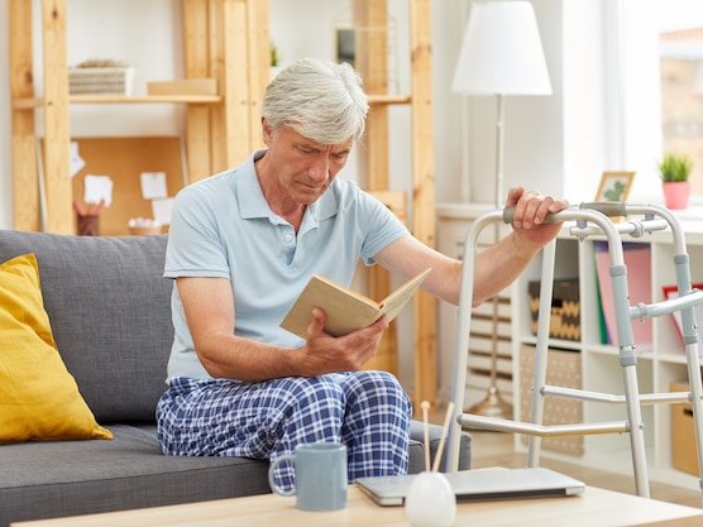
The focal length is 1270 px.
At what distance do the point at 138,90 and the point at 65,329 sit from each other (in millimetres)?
2210

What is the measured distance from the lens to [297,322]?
209 centimetres

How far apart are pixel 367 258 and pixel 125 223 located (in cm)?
221

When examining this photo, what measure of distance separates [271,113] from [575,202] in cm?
253

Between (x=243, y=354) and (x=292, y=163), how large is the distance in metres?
0.38

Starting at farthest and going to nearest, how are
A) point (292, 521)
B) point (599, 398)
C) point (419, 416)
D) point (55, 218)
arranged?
point (419, 416) > point (55, 218) > point (599, 398) > point (292, 521)

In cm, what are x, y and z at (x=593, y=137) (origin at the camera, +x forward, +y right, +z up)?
(478, 91, 48)

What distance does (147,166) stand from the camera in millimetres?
4745

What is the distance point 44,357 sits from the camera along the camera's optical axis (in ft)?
8.53

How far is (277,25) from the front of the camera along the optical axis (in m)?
5.05

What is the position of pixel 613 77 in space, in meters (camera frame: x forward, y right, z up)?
(4.75, 0.98, 0.70)

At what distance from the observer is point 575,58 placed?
474cm

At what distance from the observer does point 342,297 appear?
77.7 inches

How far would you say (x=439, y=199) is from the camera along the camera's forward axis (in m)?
5.37

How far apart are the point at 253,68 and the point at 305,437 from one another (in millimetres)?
2650

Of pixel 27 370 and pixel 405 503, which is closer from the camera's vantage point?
pixel 405 503

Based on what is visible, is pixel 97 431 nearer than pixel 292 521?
No

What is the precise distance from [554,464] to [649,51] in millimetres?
1621

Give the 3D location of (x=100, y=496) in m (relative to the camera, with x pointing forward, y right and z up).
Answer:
(2.25, -0.44, -0.41)

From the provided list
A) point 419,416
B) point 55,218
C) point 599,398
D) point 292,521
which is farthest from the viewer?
point 419,416

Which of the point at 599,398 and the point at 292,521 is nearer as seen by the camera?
the point at 292,521

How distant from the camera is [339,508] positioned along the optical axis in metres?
1.80

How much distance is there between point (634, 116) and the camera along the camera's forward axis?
4.73 metres
